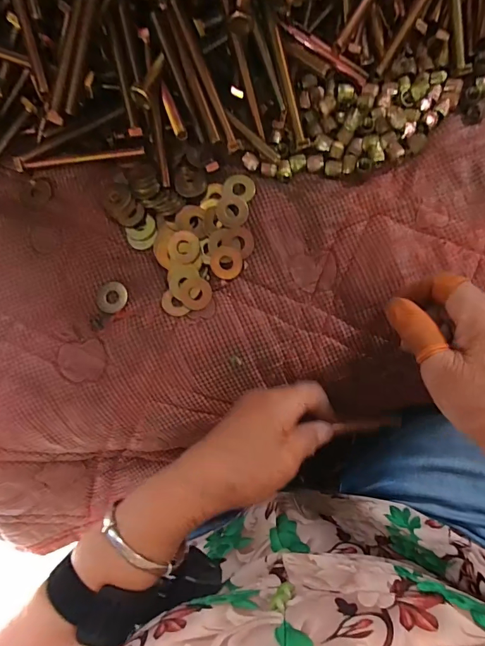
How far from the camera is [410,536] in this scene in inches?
12.29

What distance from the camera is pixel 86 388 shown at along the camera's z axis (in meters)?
0.311

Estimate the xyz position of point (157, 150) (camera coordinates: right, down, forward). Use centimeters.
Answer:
(-6.5, -13.4, 33.4)

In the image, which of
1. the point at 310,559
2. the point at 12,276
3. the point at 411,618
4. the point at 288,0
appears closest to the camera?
the point at 411,618

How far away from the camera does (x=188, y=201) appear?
32.6 centimetres

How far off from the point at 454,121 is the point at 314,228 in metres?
0.136

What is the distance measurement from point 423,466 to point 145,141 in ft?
1.221

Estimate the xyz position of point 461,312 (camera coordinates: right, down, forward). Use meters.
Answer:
(0.128, -0.006, 0.222)

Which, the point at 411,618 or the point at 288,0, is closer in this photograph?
the point at 411,618

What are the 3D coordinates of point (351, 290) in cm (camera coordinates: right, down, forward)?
(8.4, -2.3, 30.0)

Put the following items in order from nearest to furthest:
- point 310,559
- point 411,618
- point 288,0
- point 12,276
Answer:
point 411,618 → point 310,559 → point 288,0 → point 12,276

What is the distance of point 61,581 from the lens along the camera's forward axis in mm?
231

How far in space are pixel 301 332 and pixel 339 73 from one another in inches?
8.08

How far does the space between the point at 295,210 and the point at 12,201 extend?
9.05 inches

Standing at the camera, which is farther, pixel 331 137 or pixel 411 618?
pixel 331 137

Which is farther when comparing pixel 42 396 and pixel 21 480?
pixel 21 480

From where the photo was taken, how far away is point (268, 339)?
0.304 metres

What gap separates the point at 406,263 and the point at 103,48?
26.5 cm

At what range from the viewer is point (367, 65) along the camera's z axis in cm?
32.8

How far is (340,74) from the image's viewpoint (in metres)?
0.326

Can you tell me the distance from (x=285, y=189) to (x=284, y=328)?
0.109m

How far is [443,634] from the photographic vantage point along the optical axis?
17.8 centimetres

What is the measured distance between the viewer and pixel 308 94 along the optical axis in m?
0.331
